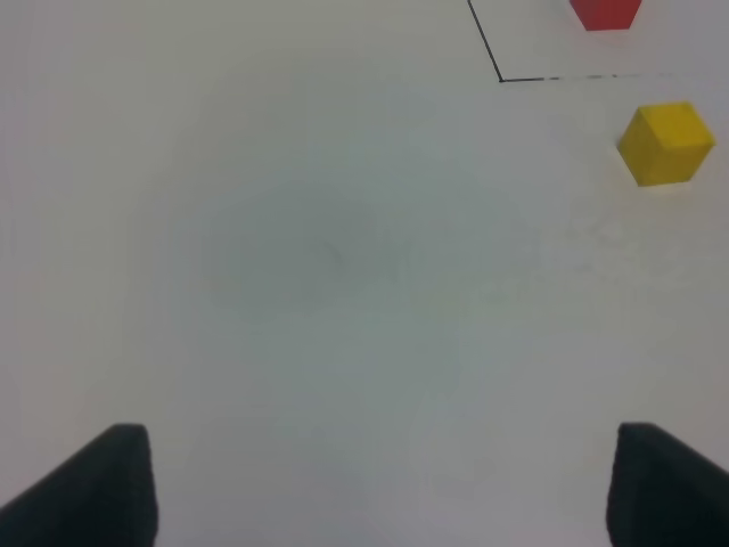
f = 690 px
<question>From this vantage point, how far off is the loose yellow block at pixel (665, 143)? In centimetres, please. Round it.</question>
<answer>approx. 43cm</answer>
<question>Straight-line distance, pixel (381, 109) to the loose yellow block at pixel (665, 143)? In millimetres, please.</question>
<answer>approx. 186mm</answer>
